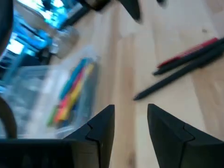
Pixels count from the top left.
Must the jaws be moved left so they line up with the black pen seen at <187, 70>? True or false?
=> false
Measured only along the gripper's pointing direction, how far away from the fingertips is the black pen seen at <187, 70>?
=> 99 millimeters
